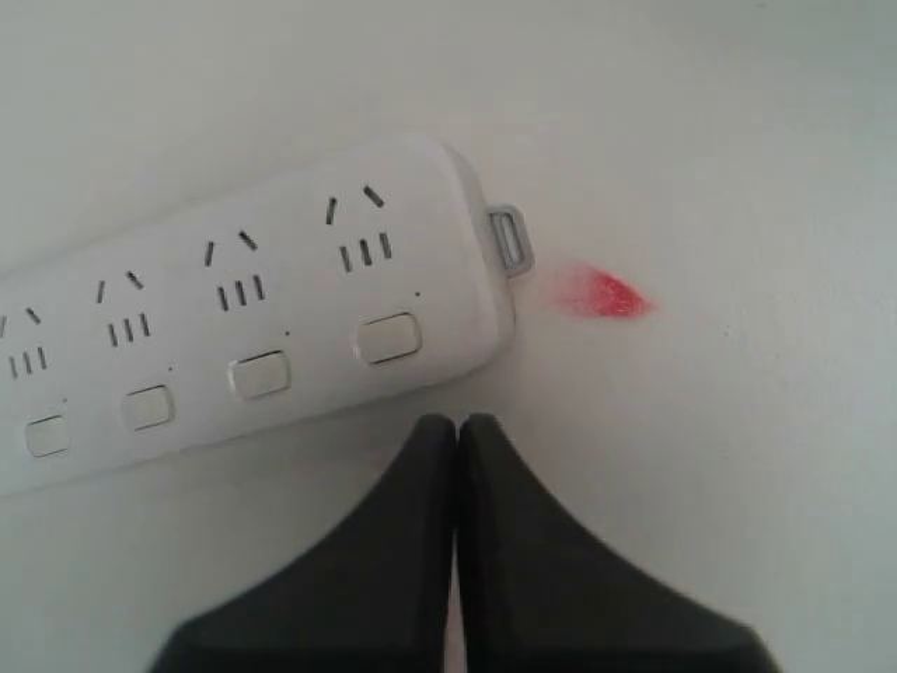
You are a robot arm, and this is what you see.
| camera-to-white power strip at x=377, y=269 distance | 7.6 in |
